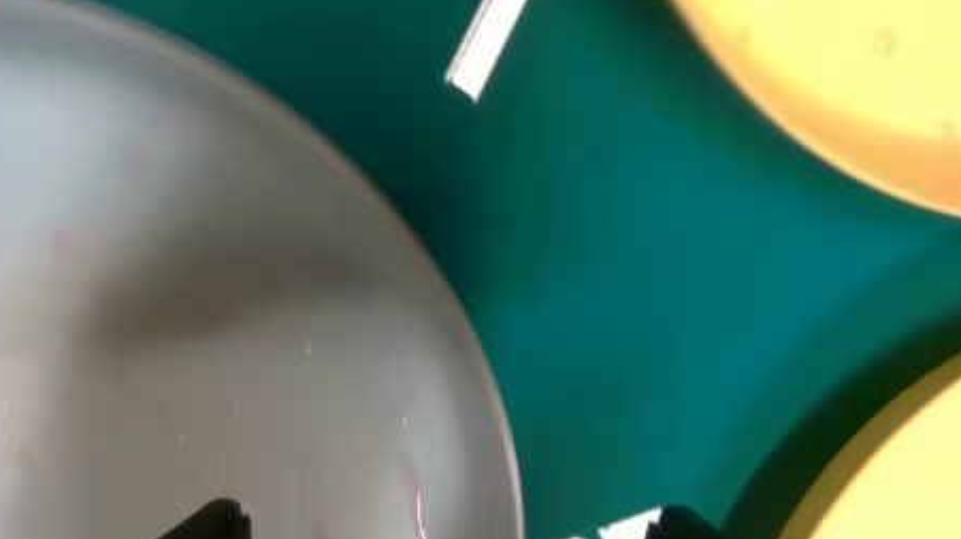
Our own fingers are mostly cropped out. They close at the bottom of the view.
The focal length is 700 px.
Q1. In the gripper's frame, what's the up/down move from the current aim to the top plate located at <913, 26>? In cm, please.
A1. 6.1 up

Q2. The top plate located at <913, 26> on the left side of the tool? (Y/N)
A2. N

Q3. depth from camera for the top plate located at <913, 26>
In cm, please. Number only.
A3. 11.9

